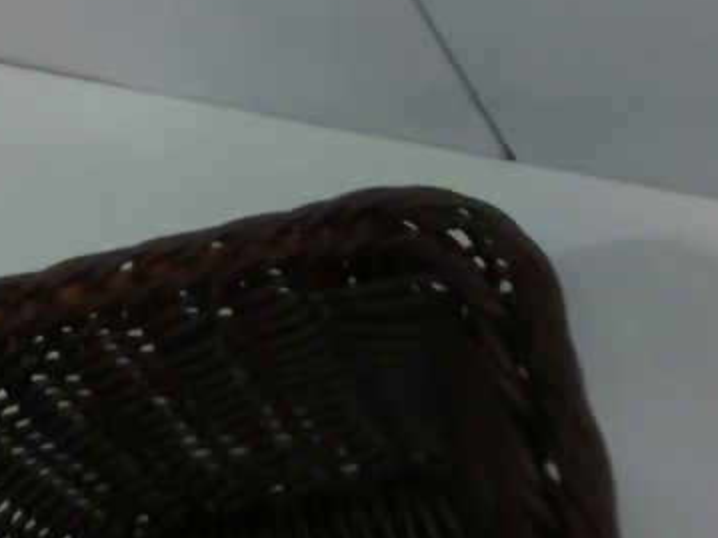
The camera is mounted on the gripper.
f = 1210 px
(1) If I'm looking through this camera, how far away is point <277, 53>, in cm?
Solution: 37.9
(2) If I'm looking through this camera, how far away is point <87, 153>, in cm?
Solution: 46.6
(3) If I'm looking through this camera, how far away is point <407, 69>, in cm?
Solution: 35.1
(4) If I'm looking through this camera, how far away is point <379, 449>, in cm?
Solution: 34.4
